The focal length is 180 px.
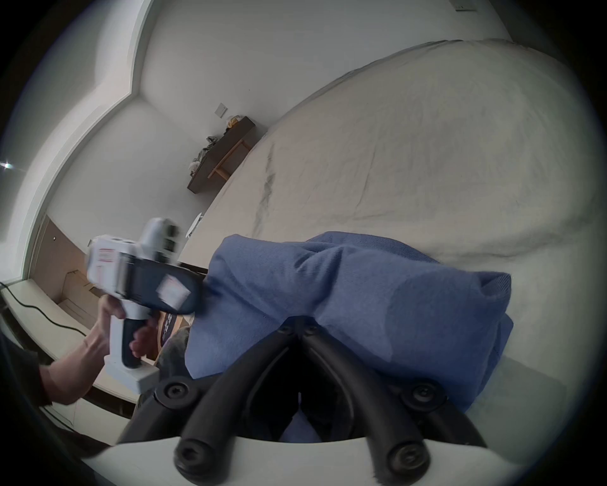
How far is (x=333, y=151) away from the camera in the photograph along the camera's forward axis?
0.258m

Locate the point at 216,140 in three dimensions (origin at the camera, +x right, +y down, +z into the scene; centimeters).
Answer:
(-97.0, -113.4, 162.9)

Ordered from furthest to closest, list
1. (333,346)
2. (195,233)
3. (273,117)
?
(273,117) → (195,233) → (333,346)

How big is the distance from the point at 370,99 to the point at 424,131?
0.805 ft

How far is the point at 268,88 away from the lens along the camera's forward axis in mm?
1081

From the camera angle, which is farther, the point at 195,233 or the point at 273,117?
the point at 273,117

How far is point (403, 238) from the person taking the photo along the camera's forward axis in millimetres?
115

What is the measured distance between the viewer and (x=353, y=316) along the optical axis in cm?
9.0

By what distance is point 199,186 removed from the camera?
1.722 meters

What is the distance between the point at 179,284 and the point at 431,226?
188 mm

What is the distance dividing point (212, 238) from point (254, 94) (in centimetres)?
145.1

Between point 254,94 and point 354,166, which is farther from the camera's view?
point 254,94

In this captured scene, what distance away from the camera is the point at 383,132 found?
0.653ft

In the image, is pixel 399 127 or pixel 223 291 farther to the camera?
pixel 399 127

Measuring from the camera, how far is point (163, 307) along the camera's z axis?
105 millimetres

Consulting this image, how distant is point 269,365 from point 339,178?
0.201 meters

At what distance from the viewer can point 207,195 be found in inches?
79.86

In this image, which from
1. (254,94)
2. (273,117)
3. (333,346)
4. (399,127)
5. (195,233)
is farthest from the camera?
(273,117)

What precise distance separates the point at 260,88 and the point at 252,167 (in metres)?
1.106

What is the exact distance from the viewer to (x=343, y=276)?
105 mm

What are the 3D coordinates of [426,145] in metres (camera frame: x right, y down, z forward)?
(0.126, -0.100, 0.138)

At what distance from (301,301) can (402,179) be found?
135mm

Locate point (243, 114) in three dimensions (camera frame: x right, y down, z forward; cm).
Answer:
(-57.5, -124.2, 137.5)
